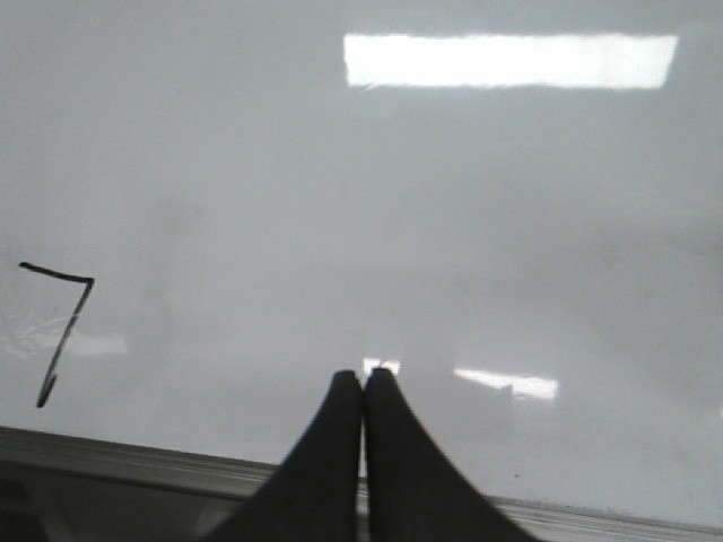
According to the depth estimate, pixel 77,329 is 33 cm from the camera.
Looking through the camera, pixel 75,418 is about 32 cm away.
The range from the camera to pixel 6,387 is 33 cm.
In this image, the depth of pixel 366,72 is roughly 32 cm.
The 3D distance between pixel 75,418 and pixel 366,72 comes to 26 cm.
